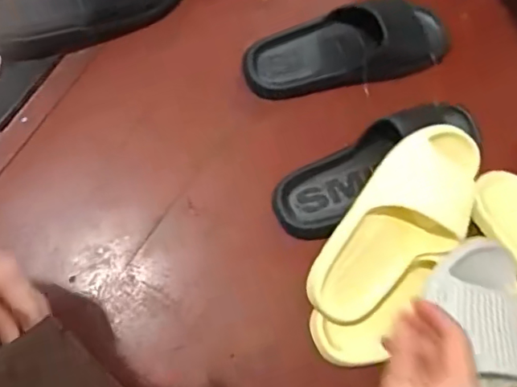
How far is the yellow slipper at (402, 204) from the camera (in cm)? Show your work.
Edges: (467, 133), (337, 323)
Physical size across the view: about 26.1 cm
Size in the image = sqrt((467 - 337)^2 + (323 - 133)^2) = 230 px
Focal length: about 520 px
Distance from the camera = focal length * physical size / size in the image = 520 * 26.1 / 230 = 59.0 cm
